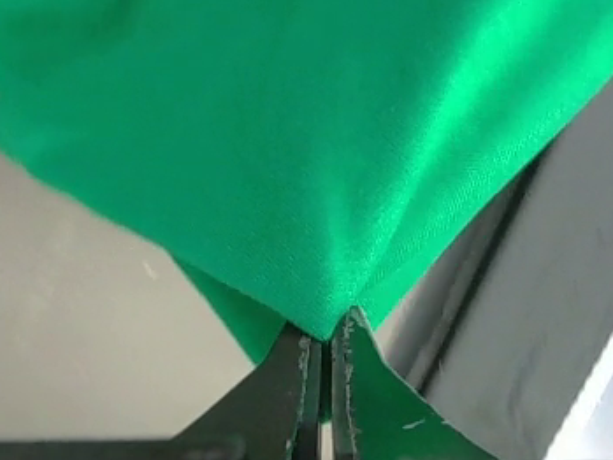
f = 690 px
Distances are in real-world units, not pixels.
How much distance lies between pixel (57, 297) and pixel (555, 276), point to point?
About 27.9 cm
How much distance lies between pixel (555, 337) and pixel (25, 74), point to point?
About 33.2 cm
How much distance lies between pixel (392, 378) and pixel (83, 58), point to point?
About 20.6 cm
What's the camera's distance to pixel (83, 58)?
About 26.1 cm
